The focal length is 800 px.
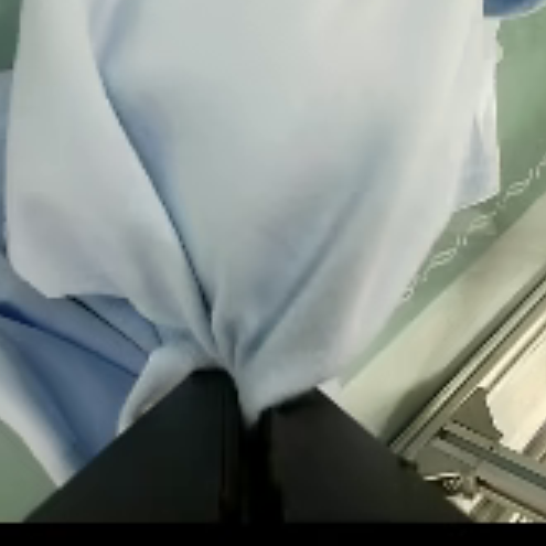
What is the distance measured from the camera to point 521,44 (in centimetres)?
38.7

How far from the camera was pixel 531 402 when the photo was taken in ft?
1.618

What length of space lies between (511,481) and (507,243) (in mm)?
124

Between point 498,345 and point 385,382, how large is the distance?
0.096m

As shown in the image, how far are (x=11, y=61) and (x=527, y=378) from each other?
36.8 centimetres

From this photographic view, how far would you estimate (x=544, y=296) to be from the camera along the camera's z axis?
0.469 meters

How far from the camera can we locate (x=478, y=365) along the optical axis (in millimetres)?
434

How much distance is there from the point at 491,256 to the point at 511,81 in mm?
91

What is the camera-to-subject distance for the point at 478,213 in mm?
400

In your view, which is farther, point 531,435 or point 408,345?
point 531,435

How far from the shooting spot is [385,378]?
1.250 feet

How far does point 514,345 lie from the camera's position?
0.450 metres

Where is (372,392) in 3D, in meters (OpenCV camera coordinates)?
(0.047, 0.056, 0.376)

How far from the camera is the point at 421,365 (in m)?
0.401

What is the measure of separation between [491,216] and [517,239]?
3.5 centimetres

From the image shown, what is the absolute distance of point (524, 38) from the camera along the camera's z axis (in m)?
0.387

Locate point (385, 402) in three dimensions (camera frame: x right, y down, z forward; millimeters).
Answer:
(54, 62, 387)

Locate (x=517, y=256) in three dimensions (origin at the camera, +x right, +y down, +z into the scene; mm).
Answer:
(135, -9, 441)

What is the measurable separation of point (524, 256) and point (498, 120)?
9.1 centimetres
